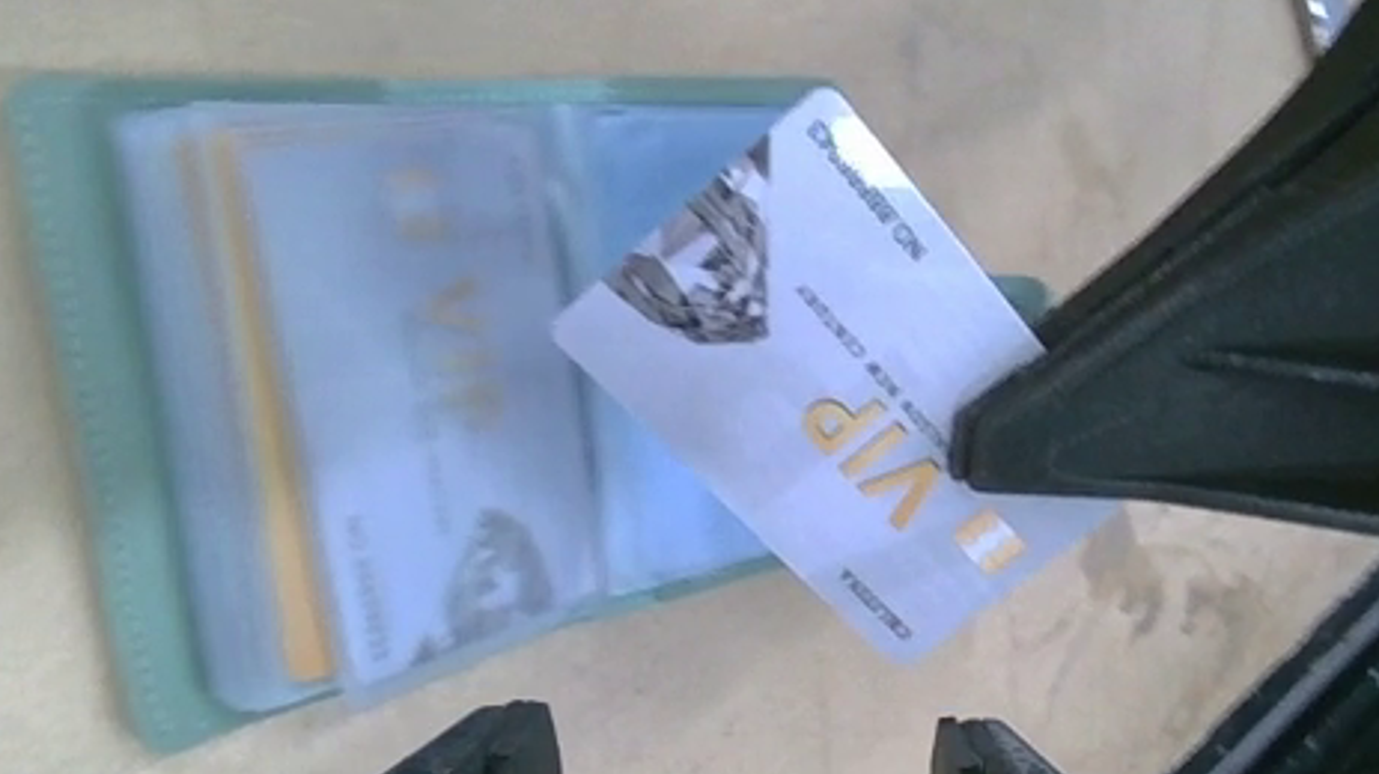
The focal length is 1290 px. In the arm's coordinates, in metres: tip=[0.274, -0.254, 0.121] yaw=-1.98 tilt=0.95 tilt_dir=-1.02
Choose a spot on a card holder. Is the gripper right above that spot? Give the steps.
Card holder: pixel (189, 349)
Where the gripper would land: (423, 618)
Error right in the picture ≈ -0.034 m
Error up in the picture ≈ 0.045 m
Picture right, in the arm's axes = (cos(yaw), sin(yaw)) = (cos(-1.98), sin(-1.98)) = (-0.398, -0.917)
Picture up, in the arm's axes = (-sin(yaw), cos(yaw)) = (0.917, -0.398)
Move = error right * picture right + error up * picture up = -0.034 * (-0.398, -0.917) + 0.045 * (0.917, -0.398) = (0.055, 0.013) m
Target = tip + move = (0.274, -0.254) + (0.055, 0.013) = (0.329, -0.241) m
Length of the move = sqrt(0.055^2 + 0.013^2) = 0.057 m
Lined up (within 0.02 m)? 0.057 >= 0.02, so no
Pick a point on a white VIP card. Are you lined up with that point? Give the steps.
White VIP card: pixel (793, 328)
Where the gripper would land: (423, 618)
Error right in the picture ≈ 0.033 m
Error up in the picture ≈ 0.048 m
Picture right, in the arm's axes = (cos(yaw), sin(yaw)) = (cos(-1.98), sin(-1.98)) = (-0.398, -0.917)
Picture up, in the arm's axes = (-sin(yaw), cos(yaw)) = (0.917, -0.398)
Move = error right * picture right + error up * picture up = 0.033 * (-0.398, -0.917) + 0.048 * (0.917, -0.398) = (0.031, -0.049) m
Target = tip + move = (0.274, -0.254) + (0.031, -0.049) = (0.305, -0.303) m
Length of the move = sqrt(0.031^2 + (-0.049)^2) = 0.058 m
Lined up (within 0.02 m)? 0.058 >= 0.02, so no
